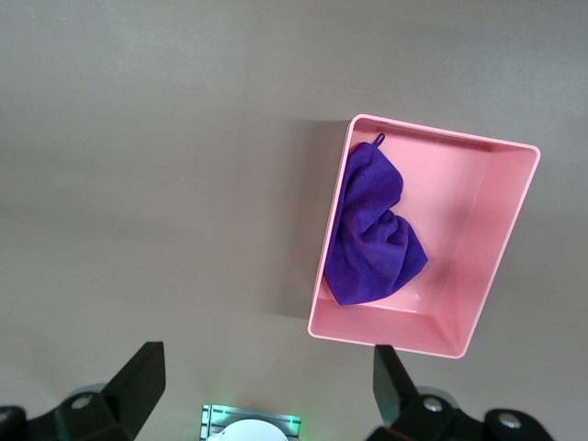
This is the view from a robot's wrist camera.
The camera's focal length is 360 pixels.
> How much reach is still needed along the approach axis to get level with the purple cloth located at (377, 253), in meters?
0.366m
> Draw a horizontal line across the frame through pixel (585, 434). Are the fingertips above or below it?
above
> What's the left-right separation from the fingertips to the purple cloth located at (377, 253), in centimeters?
right 13.5cm
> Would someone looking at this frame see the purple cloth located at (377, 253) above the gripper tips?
yes
